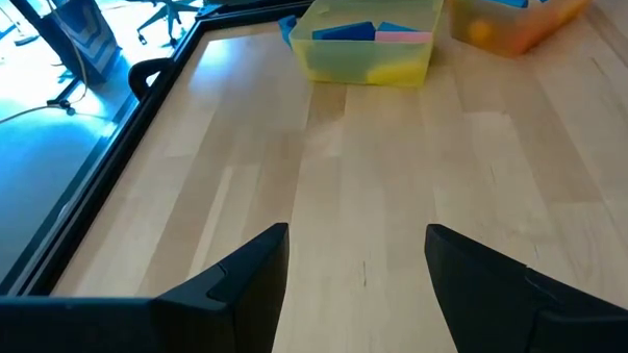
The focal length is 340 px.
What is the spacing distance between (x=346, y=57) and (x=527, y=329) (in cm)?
40.9

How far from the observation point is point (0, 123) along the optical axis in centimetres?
243.1

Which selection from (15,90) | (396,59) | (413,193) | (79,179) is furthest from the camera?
(15,90)

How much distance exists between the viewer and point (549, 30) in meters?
0.436

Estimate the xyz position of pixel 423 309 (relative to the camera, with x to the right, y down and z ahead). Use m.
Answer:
(0.085, 0.104, 0.258)

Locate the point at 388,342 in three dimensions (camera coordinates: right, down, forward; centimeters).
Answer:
(5.6, 12.4, 24.8)

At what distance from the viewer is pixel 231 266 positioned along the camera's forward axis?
2.91 inches

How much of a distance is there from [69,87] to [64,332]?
3152 millimetres

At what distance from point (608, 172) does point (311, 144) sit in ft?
0.958

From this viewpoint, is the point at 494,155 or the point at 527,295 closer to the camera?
the point at 527,295

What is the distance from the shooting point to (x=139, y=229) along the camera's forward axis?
1.202ft

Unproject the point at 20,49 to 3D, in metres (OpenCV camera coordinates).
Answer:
(-2.755, -1.192, 3.195)

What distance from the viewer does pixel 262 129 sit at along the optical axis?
0.436 m

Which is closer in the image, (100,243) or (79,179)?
(100,243)

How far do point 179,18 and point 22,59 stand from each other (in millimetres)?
1541

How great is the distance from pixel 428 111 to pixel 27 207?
2171mm

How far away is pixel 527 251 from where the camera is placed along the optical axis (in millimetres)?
270

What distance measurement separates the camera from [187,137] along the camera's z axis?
0.455 metres

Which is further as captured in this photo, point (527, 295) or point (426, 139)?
point (426, 139)

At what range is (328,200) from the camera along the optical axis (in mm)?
343

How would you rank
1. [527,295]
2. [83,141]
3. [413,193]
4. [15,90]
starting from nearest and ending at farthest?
1. [527,295]
2. [413,193]
3. [83,141]
4. [15,90]

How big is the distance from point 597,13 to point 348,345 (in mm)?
549

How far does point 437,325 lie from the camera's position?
24.8cm
